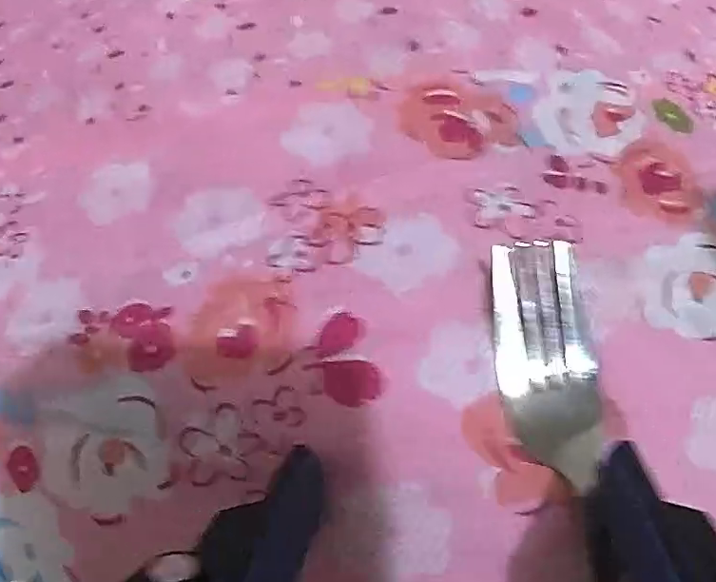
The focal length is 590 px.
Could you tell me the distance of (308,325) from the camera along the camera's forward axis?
142 mm

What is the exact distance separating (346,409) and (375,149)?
77 mm

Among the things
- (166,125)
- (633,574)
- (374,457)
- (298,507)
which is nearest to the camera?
(633,574)

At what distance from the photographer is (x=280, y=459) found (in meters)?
0.126

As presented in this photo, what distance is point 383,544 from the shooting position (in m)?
0.116

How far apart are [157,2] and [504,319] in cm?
19.6

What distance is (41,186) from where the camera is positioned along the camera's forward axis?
0.172 metres

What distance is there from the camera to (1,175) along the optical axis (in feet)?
0.580

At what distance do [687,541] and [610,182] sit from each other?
113 mm

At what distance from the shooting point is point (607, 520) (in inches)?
3.76

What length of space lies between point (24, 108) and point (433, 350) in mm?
180

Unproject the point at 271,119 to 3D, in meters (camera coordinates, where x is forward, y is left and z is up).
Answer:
(0.176, 0.028, 0.053)

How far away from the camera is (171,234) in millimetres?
158

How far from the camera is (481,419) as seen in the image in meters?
0.128

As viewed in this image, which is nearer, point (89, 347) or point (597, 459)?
point (597, 459)

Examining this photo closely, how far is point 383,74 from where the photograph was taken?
0.602 feet

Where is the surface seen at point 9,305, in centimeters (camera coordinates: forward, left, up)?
(15.1, 10.3, -0.3)

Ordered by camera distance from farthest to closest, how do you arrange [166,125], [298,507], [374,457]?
1. [166,125]
2. [374,457]
3. [298,507]

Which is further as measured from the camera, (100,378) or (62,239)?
(62,239)

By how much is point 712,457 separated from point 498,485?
5.4 cm

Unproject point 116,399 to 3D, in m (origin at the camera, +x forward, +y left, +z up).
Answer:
(0.135, 0.060, -0.026)

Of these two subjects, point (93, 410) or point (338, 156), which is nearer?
point (93, 410)

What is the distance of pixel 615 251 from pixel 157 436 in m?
0.126
